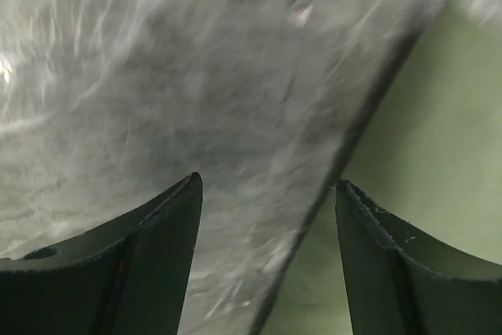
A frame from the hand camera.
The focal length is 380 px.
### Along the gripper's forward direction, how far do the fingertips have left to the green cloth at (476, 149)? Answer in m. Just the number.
0.022

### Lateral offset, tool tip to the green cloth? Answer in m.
right: 0.090

